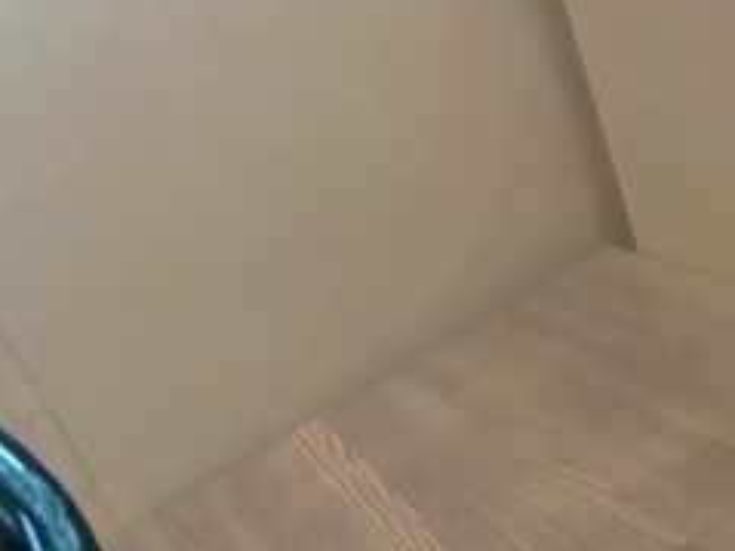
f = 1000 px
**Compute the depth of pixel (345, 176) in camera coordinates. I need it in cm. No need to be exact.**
102 centimeters.

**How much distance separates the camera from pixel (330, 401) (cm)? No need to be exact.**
106 centimeters.

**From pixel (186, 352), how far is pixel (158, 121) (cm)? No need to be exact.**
22 centimeters.

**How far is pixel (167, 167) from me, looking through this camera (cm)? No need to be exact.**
97 centimeters.

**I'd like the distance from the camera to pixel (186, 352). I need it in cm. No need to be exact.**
100 centimeters.

